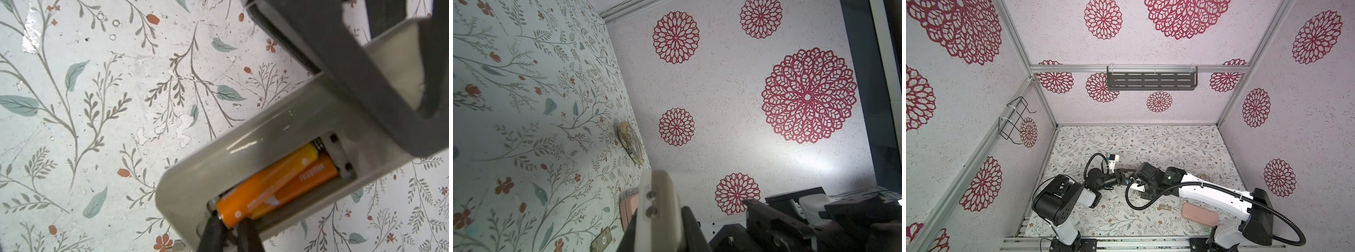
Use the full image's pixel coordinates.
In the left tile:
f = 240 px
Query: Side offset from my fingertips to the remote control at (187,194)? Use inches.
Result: left: 0.6 in
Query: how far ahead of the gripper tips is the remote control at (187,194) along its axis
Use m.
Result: approximately 0.006 m
